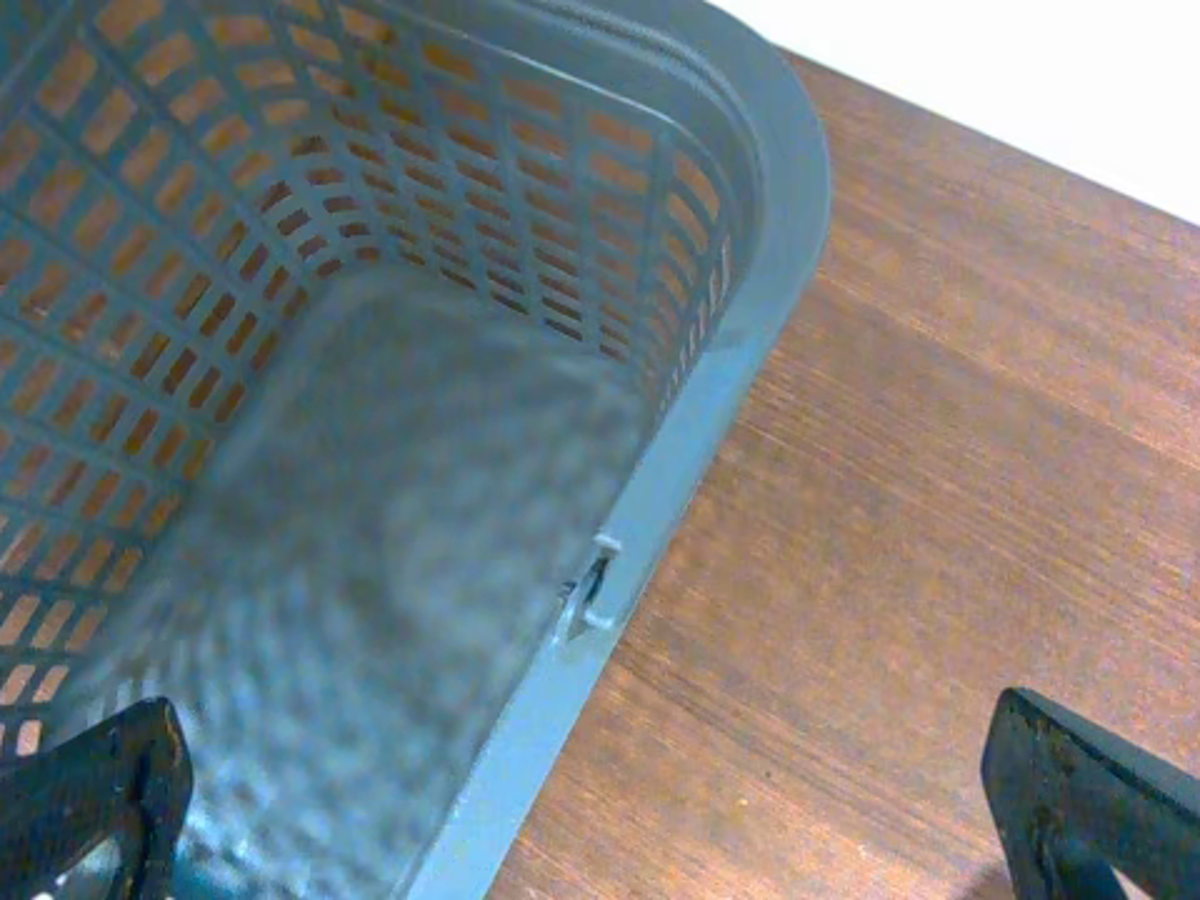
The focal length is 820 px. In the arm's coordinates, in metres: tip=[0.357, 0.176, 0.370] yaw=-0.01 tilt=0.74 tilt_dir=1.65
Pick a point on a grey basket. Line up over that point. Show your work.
Grey basket: at (298, 283)
Where the gripper would land: (643, 695)
Offset right in the picture: about -0.201 m
Offset up in the picture: about 0.231 m
Picture right, in the arm's axes = (cos(yaw), sin(yaw)) = (cos(-0.01), sin(-0.01)) = (1.000, -0.010)
Picture up, in the arm's axes = (-sin(yaw), cos(yaw)) = (0.010, 1.000)
Move = offset right * picture right + offset up * picture up = -0.201 * (1.000, -0.010) + 0.231 * (0.010, 1.000) = (-0.199, 0.233) m
Target = tip + move = (0.357, 0.176) + (-0.199, 0.233) = (0.158, 0.409) m
Distance to move = sqrt((-0.199)^2 + 0.233^2) = 0.306 m
Lined up before the move (within 0.02 m)? 0.306 >= 0.02, so no
